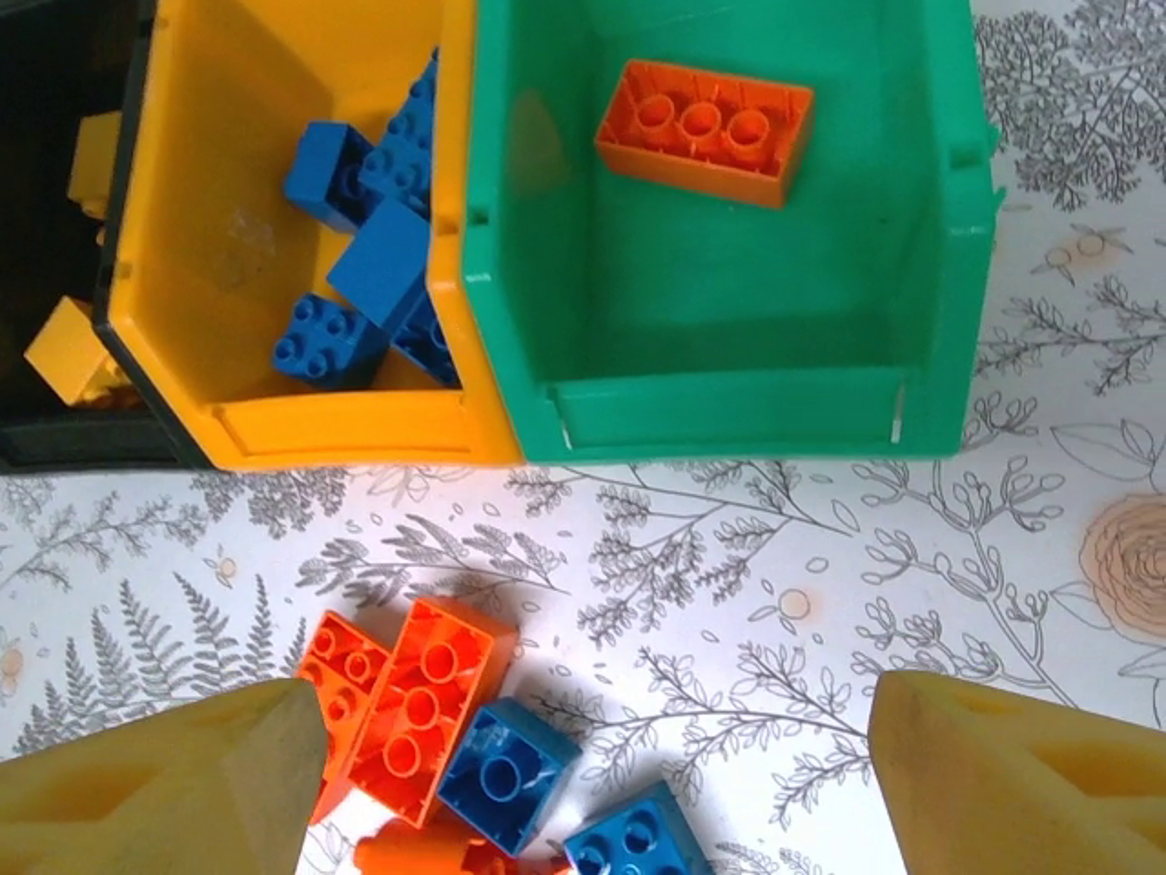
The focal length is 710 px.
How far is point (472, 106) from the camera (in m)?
0.188
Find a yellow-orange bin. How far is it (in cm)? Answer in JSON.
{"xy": [215, 263], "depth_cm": 24.4}
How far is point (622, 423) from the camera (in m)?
0.201
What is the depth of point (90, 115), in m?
0.324
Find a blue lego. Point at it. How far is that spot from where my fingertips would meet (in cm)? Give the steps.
Where the fingertips would meet: pixel (597, 708), depth: about 9.3 cm
Blue lego: pixel (512, 761), depth: about 21.2 cm
Forward = object depth - fingertip depth = 21.2 - 9.3 = 11.9 cm
Right of the fingertips: about -2.4 cm
Down from the fingertips: about 6.2 cm
Total distance = sqrt(forward^2 + right^2 + down^2) = sqrt(11.9^2 + (-2.4)^2 + 6.2^2) = 13.6 cm
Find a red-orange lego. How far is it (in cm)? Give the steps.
Location: (689, 128)
Edge pixels: (607, 111), (802, 150)
Apparent size = sqrt((802 - 607)^2 + (150 - 111)^2) = 199 px
Actual size: about 6.5 cm
Depth = focal length * actual size / apparent size = 710 * 6.5 / 199 = 23.2 cm
